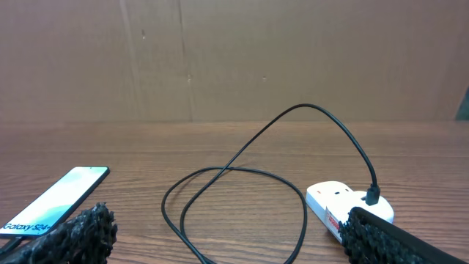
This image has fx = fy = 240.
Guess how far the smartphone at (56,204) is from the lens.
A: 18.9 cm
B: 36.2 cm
B
